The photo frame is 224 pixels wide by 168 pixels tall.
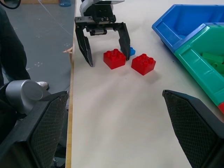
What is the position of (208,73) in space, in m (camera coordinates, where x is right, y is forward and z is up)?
(0.139, 0.193, 0.014)

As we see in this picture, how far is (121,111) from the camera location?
7.54 inches

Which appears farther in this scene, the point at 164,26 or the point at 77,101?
the point at 164,26

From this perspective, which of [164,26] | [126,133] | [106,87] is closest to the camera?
[126,133]

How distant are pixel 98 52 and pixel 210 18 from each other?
10.81 inches

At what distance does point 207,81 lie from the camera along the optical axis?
19.0 centimetres

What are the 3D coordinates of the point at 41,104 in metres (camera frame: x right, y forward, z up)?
(-0.035, 0.071, -0.011)

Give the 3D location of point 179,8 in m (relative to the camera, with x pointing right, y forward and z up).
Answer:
(0.152, 0.299, 0.163)

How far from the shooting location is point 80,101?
200 mm

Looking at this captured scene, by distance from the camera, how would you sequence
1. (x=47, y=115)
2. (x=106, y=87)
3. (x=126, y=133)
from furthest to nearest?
(x=106, y=87) > (x=126, y=133) > (x=47, y=115)

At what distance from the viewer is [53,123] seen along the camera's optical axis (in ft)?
0.244

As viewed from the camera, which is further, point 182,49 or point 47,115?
point 182,49

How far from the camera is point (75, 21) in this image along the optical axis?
9.22 inches

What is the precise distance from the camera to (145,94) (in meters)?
0.215

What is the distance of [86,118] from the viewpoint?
0.596ft

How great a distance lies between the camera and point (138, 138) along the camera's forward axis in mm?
164

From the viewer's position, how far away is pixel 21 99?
1.038ft

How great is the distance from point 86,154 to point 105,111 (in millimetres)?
58

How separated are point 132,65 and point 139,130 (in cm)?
12.5

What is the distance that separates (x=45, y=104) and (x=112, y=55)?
18.7cm

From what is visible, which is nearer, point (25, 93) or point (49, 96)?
point (49, 96)

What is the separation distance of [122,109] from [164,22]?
0.770 feet

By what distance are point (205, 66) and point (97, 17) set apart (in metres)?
0.189
